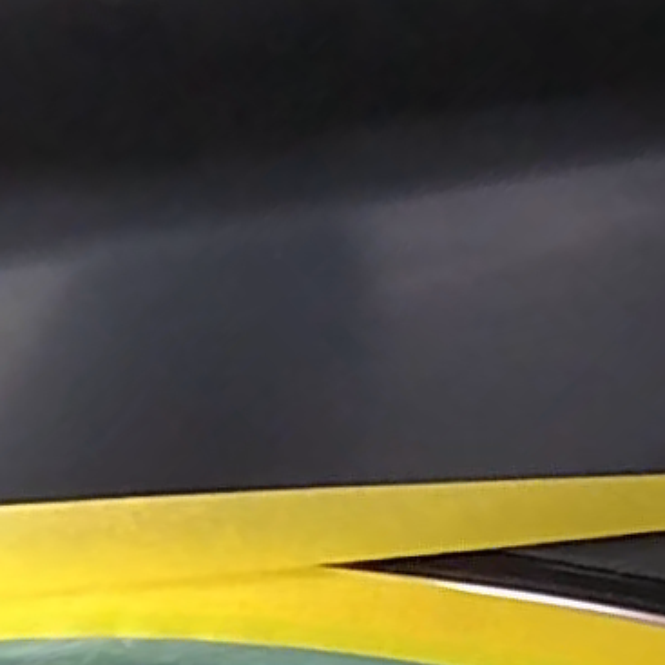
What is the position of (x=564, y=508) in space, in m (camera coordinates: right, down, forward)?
(0.045, 0.034, 0.211)

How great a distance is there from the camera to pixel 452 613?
0.691ft

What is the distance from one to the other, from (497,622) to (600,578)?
0.085ft

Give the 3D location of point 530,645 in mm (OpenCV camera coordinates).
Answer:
(39, 62, 217)

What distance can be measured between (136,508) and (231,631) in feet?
0.10

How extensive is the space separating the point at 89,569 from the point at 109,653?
0.01m

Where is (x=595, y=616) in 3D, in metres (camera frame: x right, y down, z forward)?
(0.054, 0.058, 0.222)

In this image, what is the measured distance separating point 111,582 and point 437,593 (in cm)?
6.4

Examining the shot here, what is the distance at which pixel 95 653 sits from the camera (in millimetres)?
187

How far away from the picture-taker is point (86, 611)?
0.19 meters

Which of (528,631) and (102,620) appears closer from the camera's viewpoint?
(102,620)

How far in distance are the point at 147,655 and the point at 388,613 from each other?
4.6 centimetres

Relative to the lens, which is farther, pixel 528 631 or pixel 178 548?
pixel 528 631

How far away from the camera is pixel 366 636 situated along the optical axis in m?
0.20

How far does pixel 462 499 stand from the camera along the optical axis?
0.21 meters

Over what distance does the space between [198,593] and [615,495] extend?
0.279 feet

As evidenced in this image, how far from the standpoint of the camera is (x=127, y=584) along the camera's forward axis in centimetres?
18.9

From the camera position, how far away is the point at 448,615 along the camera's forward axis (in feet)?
0.69

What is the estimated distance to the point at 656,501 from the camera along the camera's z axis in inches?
8.57

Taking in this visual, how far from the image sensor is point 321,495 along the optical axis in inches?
7.90
